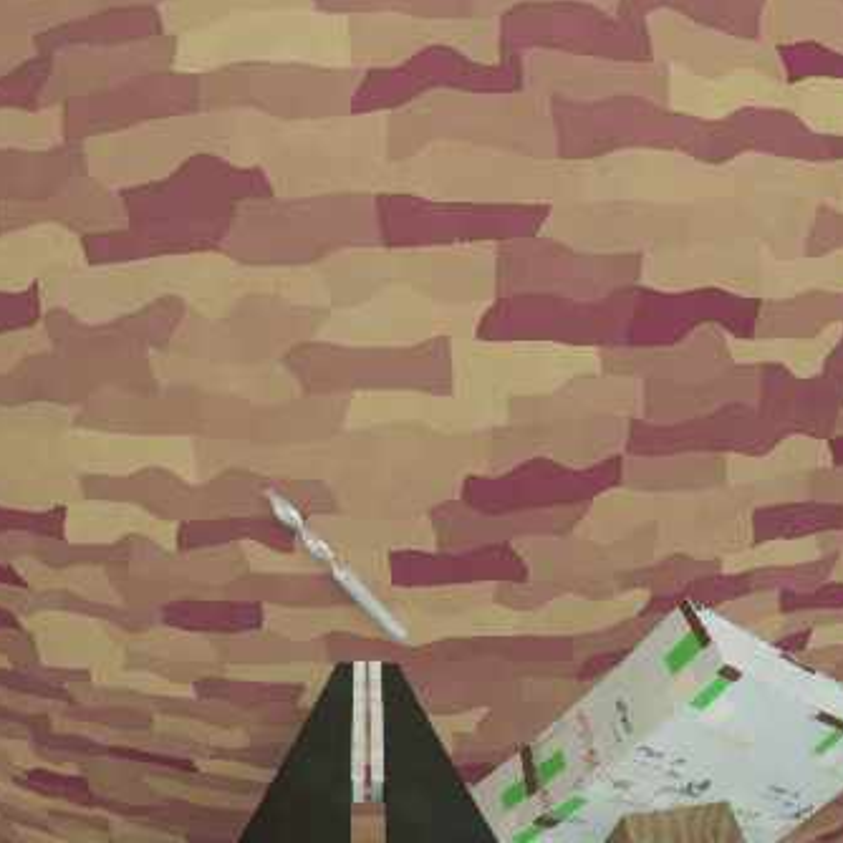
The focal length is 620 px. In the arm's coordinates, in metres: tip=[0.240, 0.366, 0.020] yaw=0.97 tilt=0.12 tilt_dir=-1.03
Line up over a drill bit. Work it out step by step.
Drill bit: pixel (339, 569)
Spot straight below the gripper: (377, 546)
Gap right in the image ≈ -0.011 m
Gap up in the image ≈ -0.007 m
Image right, in the arm's axes = (cos(yaw), sin(yaw)) = (cos(0.97), sin(0.97)) = (0.565, 0.825)
Image up, in the arm's axes = (-sin(yaw), cos(yaw)) = (-0.825, 0.565)
Move = gap right · image right + gap up · image up = -0.011 · (0.565, 0.825) + (-0.007) · (-0.825, 0.565) = (0.000, -0.013) m
Target = tip + move = (0.240, 0.366) + (0.000, -0.013) = (0.240, 0.353) m
Length of the move = √(0.000² + (-0.013)²) = 0.013 m
Lined up to begin with (within 0.02 m)? 0.013 < 0.02, so yes
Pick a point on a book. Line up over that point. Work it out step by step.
Book: pixel (687, 740)
Spot straight below the gripper: (377, 546)
Gap right in the image ≈ 0.103 m
Gap up in the image ≈ -0.058 m
Image right, in the arm's axes = (cos(yaw), sin(yaw)) = (cos(0.97), sin(0.97)) = (0.565, 0.825)
Image up, in the arm's axes = (-sin(yaw), cos(yaw)) = (-0.825, 0.565)
Move = gap right · image right + gap up · image up = 0.103 · (0.565, 0.825) + (-0.058) · (-0.825, 0.565) = (0.106, 0.052) m
Target = tip + move = (0.240, 0.366) + (0.106, 0.052) = (0.346, 0.418) m
Length of the move = √(0.106² + 0.052²) = 0.118 m
Lined up to begin with (within 0.02 m)? 0.118 ≥ 0.02, so no
